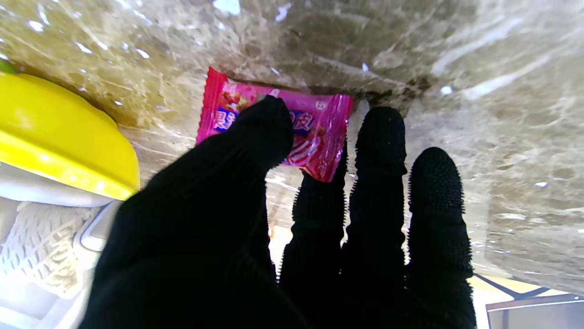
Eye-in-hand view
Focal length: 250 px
distance camera pixel [564, 126]
[centimetres]
9.0 cm

How far does pixel [108, 25] lie from the point of view of this shot? [centimetres]
10.1 cm

Report the depth value at pixel [192, 13]. [centimetres]
8.6 cm

In this photo, does pixel [348, 105] lie less than 4.9 cm from the point the shot was taken from? Reply YES or NO.
NO

Pixel [73, 236] or pixel [194, 18], which one's closer?
pixel [194, 18]

Looking at this photo, what's the depth of pixel [543, 67]? [centimetres]
7.3 cm

